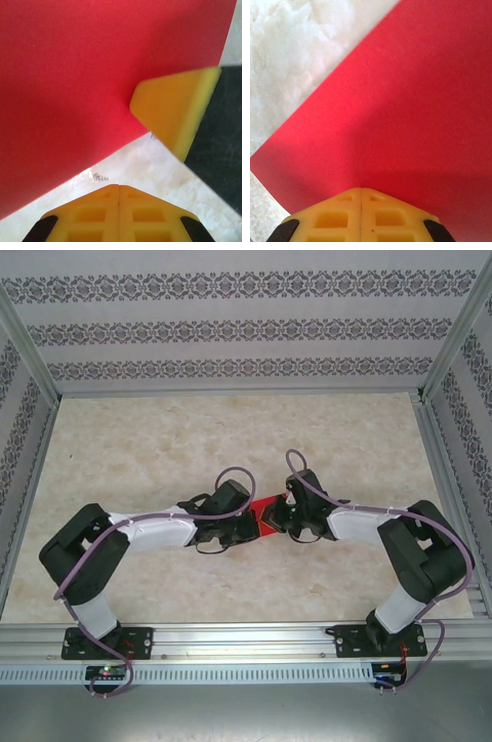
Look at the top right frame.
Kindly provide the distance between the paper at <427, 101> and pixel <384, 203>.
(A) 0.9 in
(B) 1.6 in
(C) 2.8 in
(B) 1.6 in
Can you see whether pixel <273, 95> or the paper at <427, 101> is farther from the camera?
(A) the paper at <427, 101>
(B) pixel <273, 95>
(B) pixel <273, 95>
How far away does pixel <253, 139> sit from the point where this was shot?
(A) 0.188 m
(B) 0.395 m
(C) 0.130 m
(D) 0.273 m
(D) 0.273 m
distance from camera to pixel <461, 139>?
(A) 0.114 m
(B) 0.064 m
(B) 0.064 m
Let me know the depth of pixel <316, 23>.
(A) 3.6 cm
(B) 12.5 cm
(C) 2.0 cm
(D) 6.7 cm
(B) 12.5 cm
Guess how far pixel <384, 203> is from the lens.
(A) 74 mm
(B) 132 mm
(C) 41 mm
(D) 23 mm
(A) 74 mm
